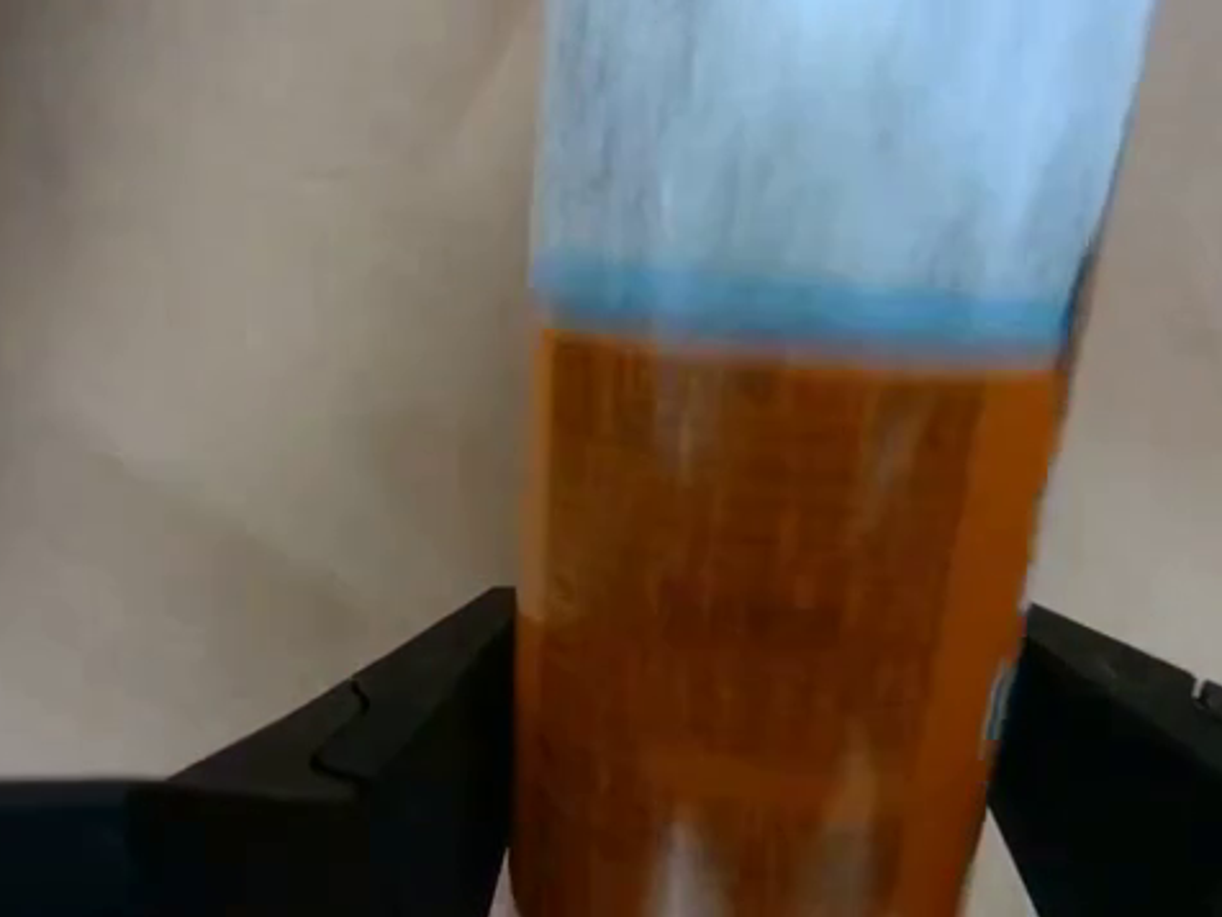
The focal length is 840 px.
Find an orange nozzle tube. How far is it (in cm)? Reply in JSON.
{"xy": [774, 617], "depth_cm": 6.6}
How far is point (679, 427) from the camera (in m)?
0.07
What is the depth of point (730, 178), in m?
0.06
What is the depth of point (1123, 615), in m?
0.10
